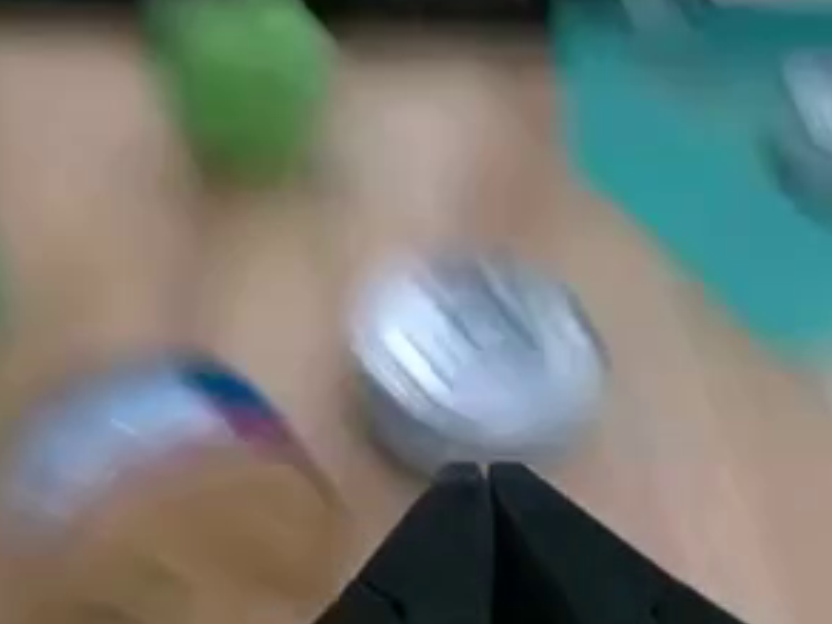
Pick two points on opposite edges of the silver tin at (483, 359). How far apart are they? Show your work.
Real size ≈ 8.0 cm
Opposite edges: (360, 373), (598, 347)
Size in the image = √((598 - 360)² + (373 - 347)²) = 239 px
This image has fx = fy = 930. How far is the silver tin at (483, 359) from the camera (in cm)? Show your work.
Depth = focal length · real size / size in the image = 930 · 8.0 / 239 = 31.1 cm
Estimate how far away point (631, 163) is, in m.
0.45
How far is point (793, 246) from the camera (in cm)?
40.7
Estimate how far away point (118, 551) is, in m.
0.23
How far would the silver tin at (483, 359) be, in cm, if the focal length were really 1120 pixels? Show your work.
Depth = focal length · real size / size in the image = 1120 · 8.0 / 239 = 37.5 cm
